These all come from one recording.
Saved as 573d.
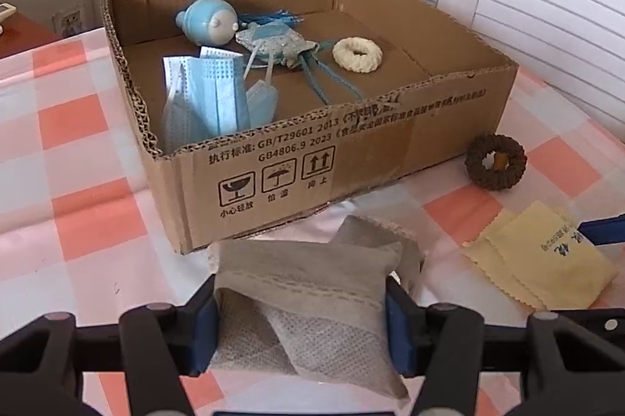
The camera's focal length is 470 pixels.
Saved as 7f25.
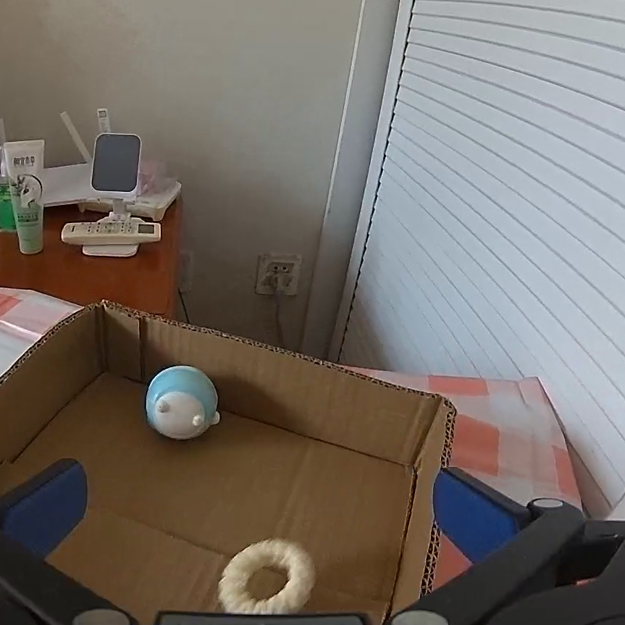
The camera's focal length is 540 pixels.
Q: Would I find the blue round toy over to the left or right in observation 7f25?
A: Left.
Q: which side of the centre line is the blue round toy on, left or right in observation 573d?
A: Left.
